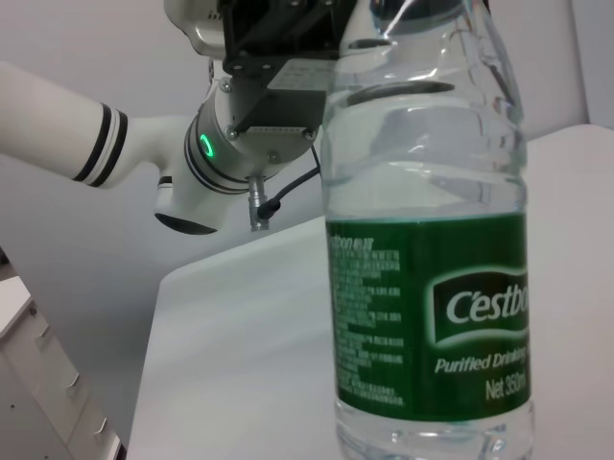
What's the distance from my viewpoint to the spot at (15, 93)? (in mm) Answer in a sentence.
Answer: The spot at (15, 93) sits about 368 mm away.
The spot at (25, 395) is further than the spot at (211, 272) by how much? (in mm) Tell me briefly.
Answer: 652 mm farther.
Estimate how far from the lens the spot at (96, 303) is. (in mm) Answer in a sentence.
Answer: It's about 770 mm away.
Estimate the distance that separates the spot at (197, 98) and the spot at (61, 307). (in mm) Tell me briefly.
Answer: Close to 327 mm.
